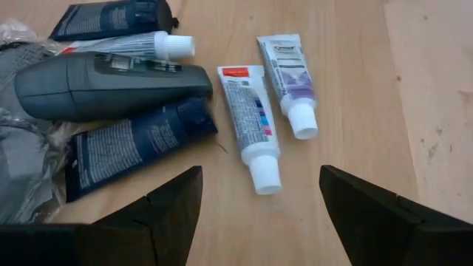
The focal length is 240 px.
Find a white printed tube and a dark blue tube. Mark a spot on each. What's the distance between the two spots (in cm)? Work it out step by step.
White printed tube: pixel (242, 77), depth ≈ 18.0 cm
Dark blue tube: pixel (117, 148), depth ≈ 14.5 cm
Offset in the image plane ≈ 9.2 cm
Depth offset = 18.0 - 14.5 = 3.5 cm
Straight-line distance = √(offset in the image plane² + depth offset²) = √(9.2² + 3.5²) = 9.8 cm
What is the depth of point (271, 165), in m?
0.14
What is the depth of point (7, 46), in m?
0.18
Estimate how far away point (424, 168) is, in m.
0.16
